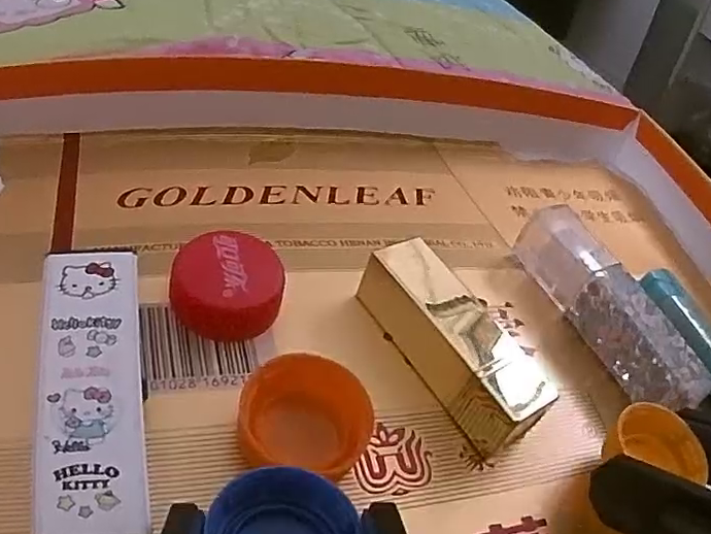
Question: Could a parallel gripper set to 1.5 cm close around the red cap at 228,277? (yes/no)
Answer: No.

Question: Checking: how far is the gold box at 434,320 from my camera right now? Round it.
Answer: 16 cm.

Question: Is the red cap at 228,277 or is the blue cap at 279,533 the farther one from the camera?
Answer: The red cap.

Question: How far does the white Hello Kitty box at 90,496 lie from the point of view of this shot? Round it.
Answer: 12 cm.

